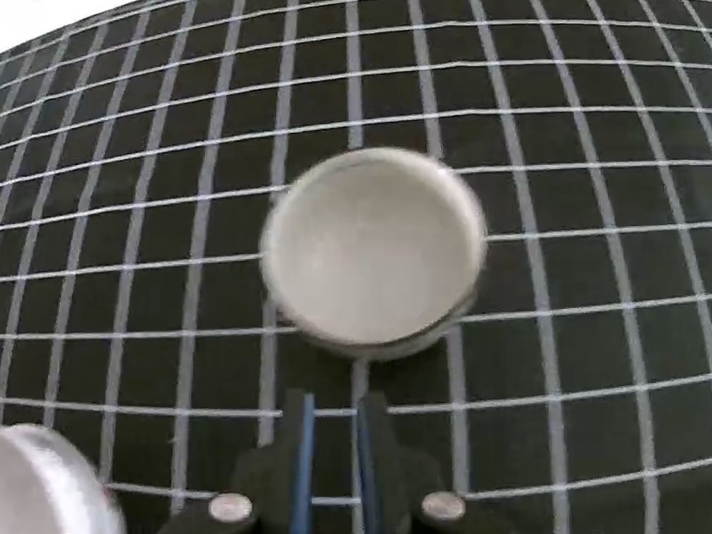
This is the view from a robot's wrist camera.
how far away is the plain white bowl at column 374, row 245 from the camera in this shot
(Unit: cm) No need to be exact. approximately 25 cm
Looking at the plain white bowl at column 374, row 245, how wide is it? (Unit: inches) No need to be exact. approximately 4 in
